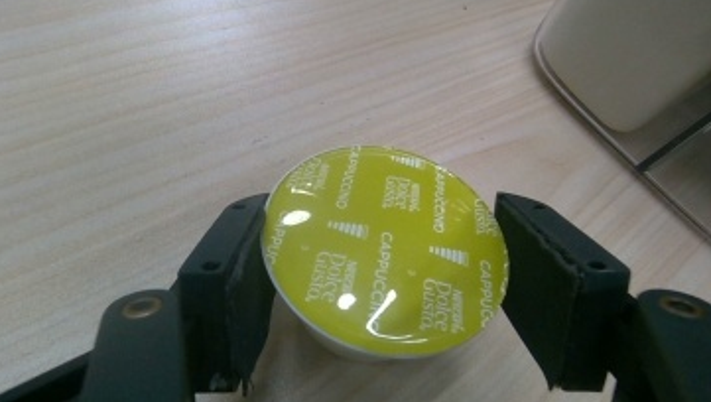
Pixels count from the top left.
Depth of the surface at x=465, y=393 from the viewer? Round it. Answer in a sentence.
Looking through the camera, the surface at x=465, y=393 is about 11 cm away.
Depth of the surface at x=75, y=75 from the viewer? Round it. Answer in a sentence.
The scene depth at the surface at x=75, y=75 is 14 cm.
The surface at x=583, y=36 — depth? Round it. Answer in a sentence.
Relative to the camera, the surface at x=583, y=36 sits at a depth of 17 cm.
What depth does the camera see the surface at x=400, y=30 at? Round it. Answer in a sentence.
Looking through the camera, the surface at x=400, y=30 is about 18 cm away.
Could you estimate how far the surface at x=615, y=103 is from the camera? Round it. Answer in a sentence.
In this image, the depth of the surface at x=615, y=103 is roughly 17 cm.
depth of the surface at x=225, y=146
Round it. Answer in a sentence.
The scene depth at the surface at x=225, y=146 is 14 cm.
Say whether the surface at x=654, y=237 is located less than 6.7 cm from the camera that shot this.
no
